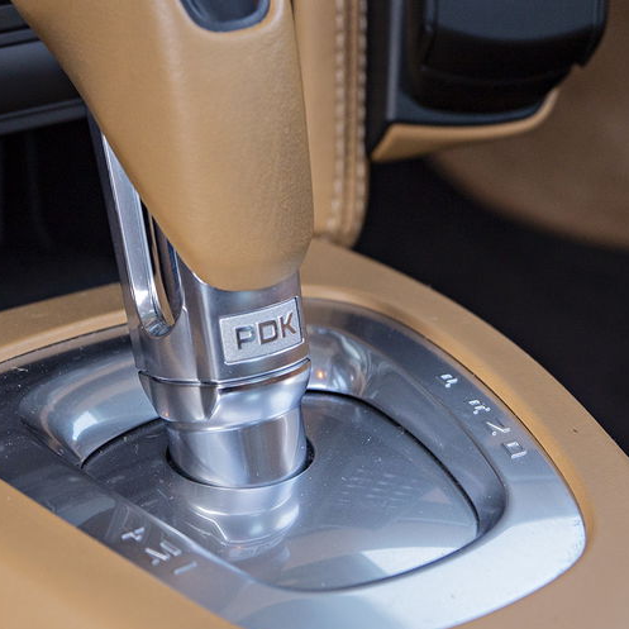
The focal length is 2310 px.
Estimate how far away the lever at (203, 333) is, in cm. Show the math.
Edges: (102, 136), (297, 473)
True size ≈ 8.6 cm
Apparent size = √((297 - 102)² + (473 - 136)²) = 389 px
Depth = focal length × true size / apparent size = 2310 × 8.6 / 389 = 51.1 cm
